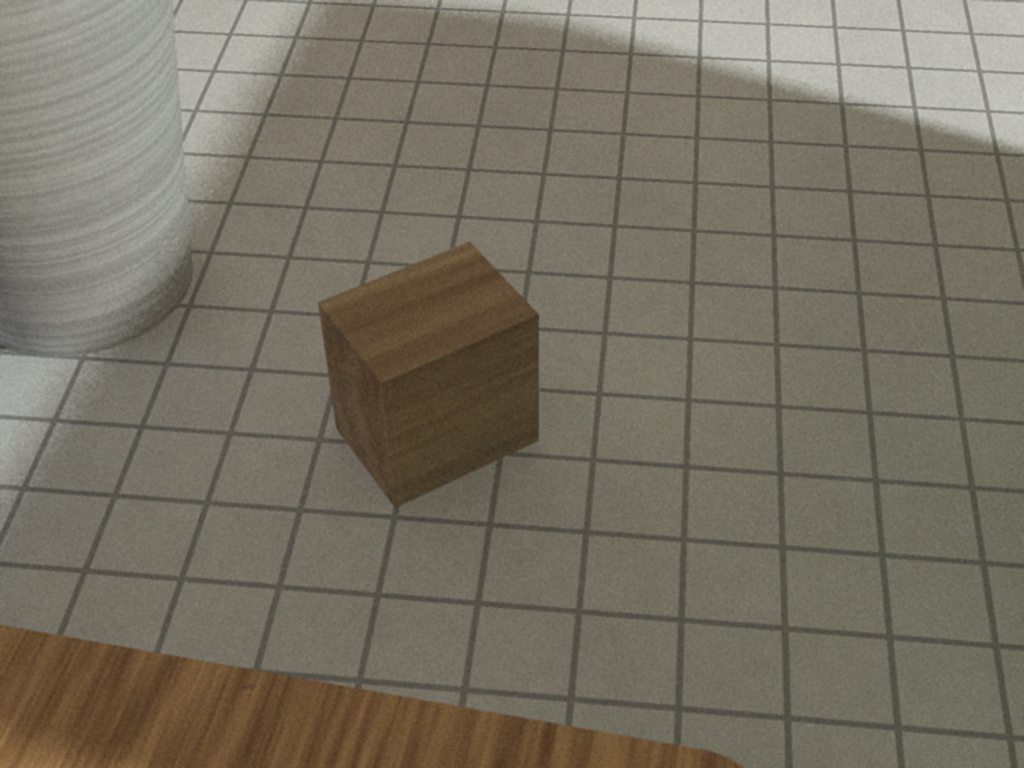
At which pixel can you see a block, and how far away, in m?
(432, 371), 0.269 m

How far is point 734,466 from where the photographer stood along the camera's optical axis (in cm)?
29.5

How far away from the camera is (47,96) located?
267 millimetres

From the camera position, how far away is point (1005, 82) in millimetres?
391

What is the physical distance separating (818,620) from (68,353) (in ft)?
0.56

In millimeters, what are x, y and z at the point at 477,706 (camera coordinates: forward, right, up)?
(256, -6, -57)

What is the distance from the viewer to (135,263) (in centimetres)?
30.9

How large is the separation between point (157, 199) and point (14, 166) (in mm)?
35

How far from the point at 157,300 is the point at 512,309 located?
0.09 meters

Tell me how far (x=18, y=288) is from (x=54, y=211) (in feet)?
0.08

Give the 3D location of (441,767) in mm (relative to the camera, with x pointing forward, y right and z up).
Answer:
(247, -12, -66)

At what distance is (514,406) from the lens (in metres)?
0.29

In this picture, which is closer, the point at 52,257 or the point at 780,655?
the point at 780,655

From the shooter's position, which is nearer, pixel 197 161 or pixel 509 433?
pixel 509 433

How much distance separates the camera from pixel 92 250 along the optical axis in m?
0.30

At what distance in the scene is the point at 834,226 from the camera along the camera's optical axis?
34.9 cm

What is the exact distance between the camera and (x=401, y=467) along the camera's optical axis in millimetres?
281

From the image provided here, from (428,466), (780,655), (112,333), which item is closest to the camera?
(780,655)
